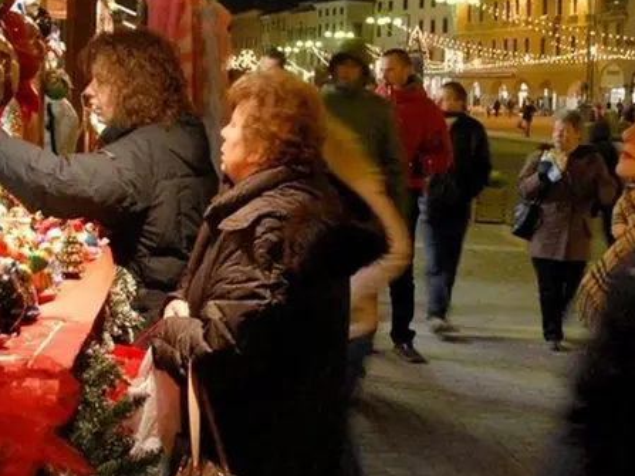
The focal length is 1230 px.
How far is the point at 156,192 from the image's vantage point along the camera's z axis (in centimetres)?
444

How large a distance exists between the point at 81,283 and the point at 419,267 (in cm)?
879

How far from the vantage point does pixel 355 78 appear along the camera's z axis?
26.2 feet

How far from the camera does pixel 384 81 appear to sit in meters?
9.78

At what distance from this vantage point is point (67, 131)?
20.3 feet

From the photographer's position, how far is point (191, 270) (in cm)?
384

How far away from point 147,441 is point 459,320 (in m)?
6.75

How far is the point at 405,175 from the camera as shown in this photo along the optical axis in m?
8.53

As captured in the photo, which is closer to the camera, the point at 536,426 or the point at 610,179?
the point at 536,426

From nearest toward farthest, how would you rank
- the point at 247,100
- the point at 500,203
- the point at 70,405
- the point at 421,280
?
the point at 70,405
the point at 247,100
the point at 421,280
the point at 500,203

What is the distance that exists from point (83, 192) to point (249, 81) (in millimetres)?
870

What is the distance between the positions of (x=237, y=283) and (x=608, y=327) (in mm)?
1422

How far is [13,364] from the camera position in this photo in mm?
2708

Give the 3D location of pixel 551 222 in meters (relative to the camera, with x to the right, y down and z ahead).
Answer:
(1.78, -0.12, 9.31)

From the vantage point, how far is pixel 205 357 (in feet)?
11.5

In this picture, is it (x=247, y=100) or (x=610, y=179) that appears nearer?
(x=247, y=100)

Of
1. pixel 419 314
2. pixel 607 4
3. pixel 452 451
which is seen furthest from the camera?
pixel 607 4

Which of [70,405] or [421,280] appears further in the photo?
[421,280]

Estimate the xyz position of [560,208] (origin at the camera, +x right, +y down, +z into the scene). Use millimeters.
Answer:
(1837, -226, 9289)

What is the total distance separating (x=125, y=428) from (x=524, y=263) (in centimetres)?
1047

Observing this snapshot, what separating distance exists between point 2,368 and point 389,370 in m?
6.16

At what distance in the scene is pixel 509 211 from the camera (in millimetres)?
17816

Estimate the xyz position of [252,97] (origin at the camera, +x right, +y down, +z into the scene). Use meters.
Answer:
(-0.20, -0.42, 3.70)
